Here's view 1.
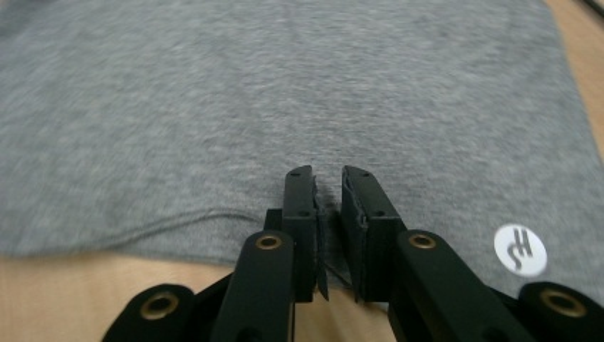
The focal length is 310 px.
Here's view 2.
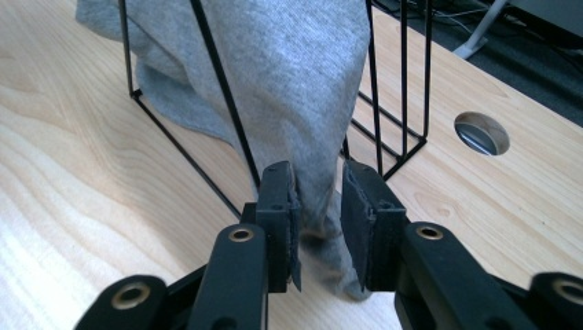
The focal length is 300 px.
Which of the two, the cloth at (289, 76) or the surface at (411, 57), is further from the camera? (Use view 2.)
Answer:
The surface at (411, 57).
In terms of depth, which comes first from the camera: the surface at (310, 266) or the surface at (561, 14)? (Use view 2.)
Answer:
The surface at (310, 266).
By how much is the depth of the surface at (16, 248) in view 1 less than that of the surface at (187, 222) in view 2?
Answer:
86 mm.
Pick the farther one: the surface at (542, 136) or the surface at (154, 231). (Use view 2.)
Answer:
The surface at (542, 136).
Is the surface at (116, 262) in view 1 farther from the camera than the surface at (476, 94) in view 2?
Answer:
No.
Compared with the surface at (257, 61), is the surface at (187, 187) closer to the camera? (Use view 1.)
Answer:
Yes.
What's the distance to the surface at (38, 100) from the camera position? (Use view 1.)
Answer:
About 134 mm.
